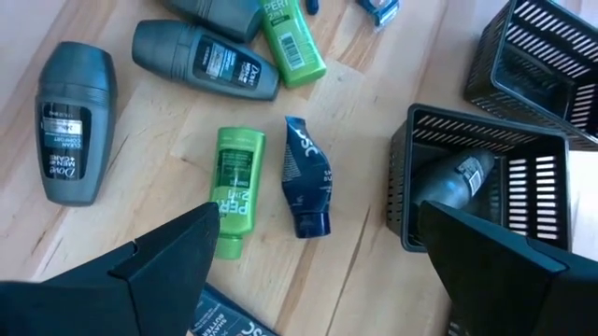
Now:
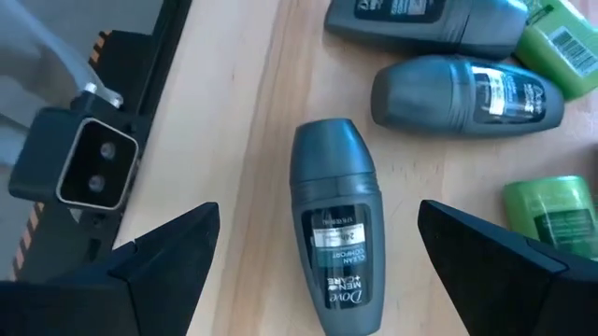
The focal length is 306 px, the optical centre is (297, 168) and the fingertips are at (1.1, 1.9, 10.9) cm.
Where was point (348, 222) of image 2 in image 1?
[69, 117]
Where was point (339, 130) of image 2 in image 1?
[91, 54]
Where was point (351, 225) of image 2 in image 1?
[72, 120]
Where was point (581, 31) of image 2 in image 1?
[300, 39]
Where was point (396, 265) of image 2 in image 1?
[128, 168]
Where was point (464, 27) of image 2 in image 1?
[209, 7]
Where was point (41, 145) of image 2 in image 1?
out of view
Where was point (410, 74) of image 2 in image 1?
[151, 28]
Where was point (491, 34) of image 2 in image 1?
[227, 19]
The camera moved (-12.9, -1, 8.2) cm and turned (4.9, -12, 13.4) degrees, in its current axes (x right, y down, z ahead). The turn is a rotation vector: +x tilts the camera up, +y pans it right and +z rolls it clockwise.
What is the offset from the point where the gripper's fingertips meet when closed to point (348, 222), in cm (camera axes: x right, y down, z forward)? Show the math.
Same point in image 1: (69, 117)
Lens distortion: small
With the camera's turn undone = (69, 117) rotated by (-4.9, 12, -13.4) degrees = (155, 188)
Shift in x = 155 − 348 = -193 px
Pixels from centre = 155 − 297 = -142 px
Depth = (focal length × move right − pixels from centre × move ahead) / shift = (306 × (-12.9) − (-142) × 8.2) / (-193) = (-3947.4 − (-1164.4)) / (-193) = -2783 / (-193) = 14.4 cm
Right of the camera = (x − centre x) × depth / focal length = (348 − 297) × 14.4 / 306 = 2.4 cm
Down from the camera = (y − centre y) × depth / focal length = (222 − 168) × 14.4 / 306 = 2.5 cm
From the fingertips = (right, down, depth) − fingertips = (2.4, 2.5, 14.4) − (1.1, 1.9, 10.9) = (1.3, 0.6, 3.5) cm
Would the fingertips close on that exact spot? no
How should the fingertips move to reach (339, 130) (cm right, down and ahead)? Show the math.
Same point in image 1: (91, 54)
Lens distortion: small
With the camera's turn undone = (91, 54) rotated by (-4.9, 12, -13.4) degrees = (162, 130)
Shift in x = 162 − 339 = -177 px
Pixels from centre = 162 − 297 = -135 px
Depth = (focal length × move right − pixels from centre × move ahead) / shift = (306 × (-12.9) − (-135) × 8.2) / (-177) = (-3947.4 − (-1107)) / (-177) = -2840.4 / (-177) = 16.0 cm
Right of the camera = (x − centre x) × depth / focal length = (339 − 297) × 16.0 / 306 = 2.2 cm
Down from the camera = (y − centre y) × depth / focal length = (130 − 168) × 16.0 / 306 = -2.0 cm
From the fingertips = (right, down, depth) − fingertips = (2.2, -2.0, 16.0) − (1.1, 1.9, 10.9) = (1.1, -3.9, 5.1) cm
Would the fingertips close on that exact spot? no
